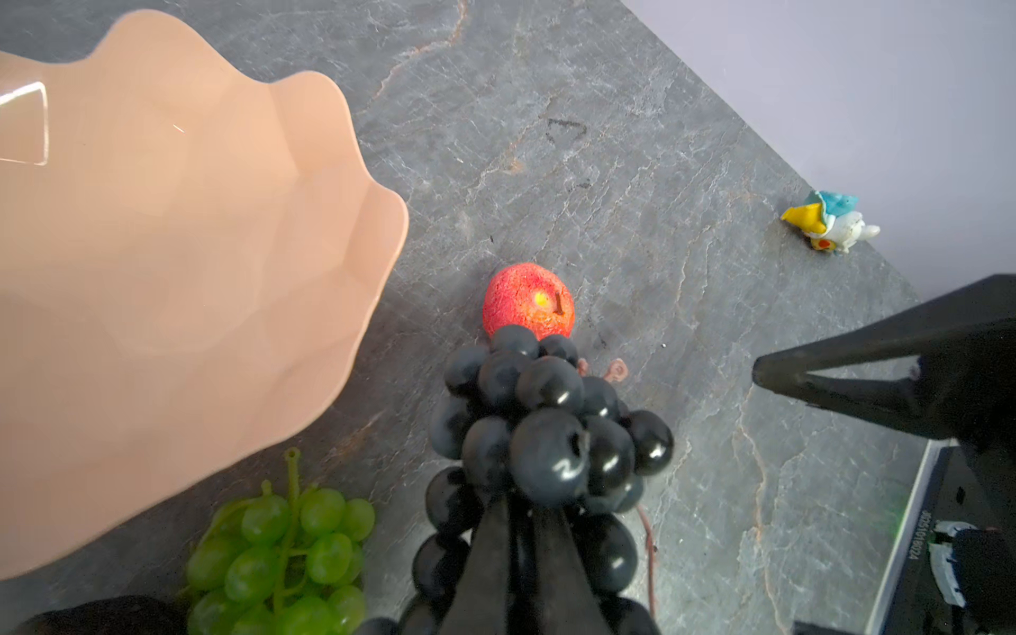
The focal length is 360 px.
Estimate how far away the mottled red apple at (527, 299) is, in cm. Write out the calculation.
Physical size: about 5.4 cm
Edges: (485, 296), (573, 304)
Size in pixels = sqrt((573 - 485)^2 + (304 - 296)^2) = 88 px
Depth = focal length * physical size / size in pixels = 360 * 5.4 / 88 = 22.1 cm
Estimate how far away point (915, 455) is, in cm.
30.0
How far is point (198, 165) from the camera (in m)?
0.225
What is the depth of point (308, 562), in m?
0.158
